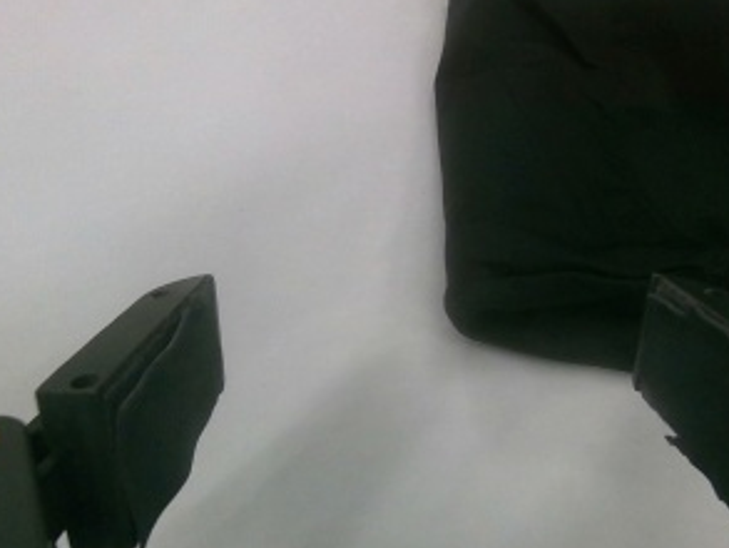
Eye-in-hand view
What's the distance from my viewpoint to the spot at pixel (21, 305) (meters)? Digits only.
0.160
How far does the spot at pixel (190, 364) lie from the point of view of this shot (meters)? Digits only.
0.084
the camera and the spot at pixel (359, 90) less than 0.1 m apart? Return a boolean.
False
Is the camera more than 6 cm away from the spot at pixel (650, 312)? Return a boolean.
True
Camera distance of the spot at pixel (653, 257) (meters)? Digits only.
0.161
